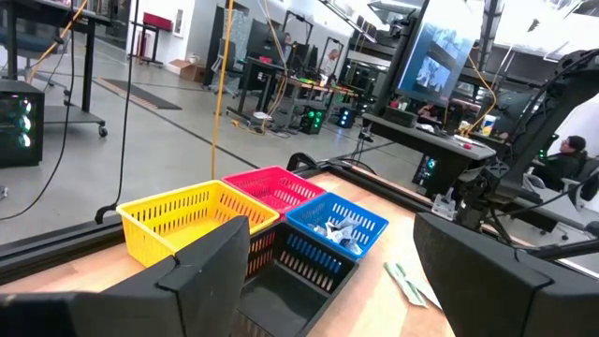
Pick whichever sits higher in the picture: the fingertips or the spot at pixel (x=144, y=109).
The spot at pixel (x=144, y=109).
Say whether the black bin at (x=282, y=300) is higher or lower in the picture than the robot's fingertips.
Lower.
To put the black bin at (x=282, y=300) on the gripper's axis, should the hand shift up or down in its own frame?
down
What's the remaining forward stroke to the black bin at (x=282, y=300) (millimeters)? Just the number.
171
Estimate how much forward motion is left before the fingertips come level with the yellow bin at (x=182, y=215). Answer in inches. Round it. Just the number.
9
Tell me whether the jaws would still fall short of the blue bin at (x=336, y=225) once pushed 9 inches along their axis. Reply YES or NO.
YES.
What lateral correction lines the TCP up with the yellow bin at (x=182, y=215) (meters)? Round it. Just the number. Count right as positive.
-0.16
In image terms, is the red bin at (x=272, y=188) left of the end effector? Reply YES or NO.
YES.
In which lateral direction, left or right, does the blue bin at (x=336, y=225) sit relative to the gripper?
right
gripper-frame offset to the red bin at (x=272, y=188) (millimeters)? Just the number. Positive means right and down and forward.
(-65, 161, 411)
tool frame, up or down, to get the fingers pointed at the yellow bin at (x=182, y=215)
down
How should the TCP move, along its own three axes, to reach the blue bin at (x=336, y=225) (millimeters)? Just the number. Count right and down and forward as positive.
(46, 200, 349)
